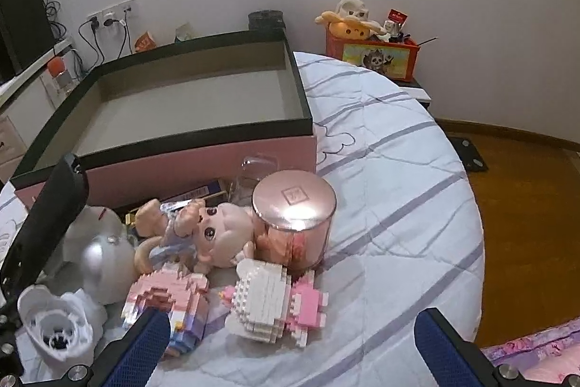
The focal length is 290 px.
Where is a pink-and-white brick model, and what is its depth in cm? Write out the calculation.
Position in the image: (268, 306)
Endpoints: (266, 342), (280, 265)
Apparent size = √((280 - 266)² + (342 - 265)²) = 78 px
True size ≈ 4.2 cm
Distance from the camera = focal length · true size / apparent size = 290 · 4.2 / 78 = 15.6 cm
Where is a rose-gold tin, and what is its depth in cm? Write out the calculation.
Position in the image: (294, 203)
Endpoints: (254, 210), (329, 229)
Apparent size = √((329 - 254)² + (229 - 210)²) = 77 px
True size ≈ 4.0 cm
Distance from the camera = focal length · true size / apparent size = 290 · 4.0 / 77 = 15.1 cm
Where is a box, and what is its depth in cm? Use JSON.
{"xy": [160, 121], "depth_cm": 28.5}
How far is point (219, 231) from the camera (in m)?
0.166
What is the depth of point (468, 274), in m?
0.176
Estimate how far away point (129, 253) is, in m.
0.162
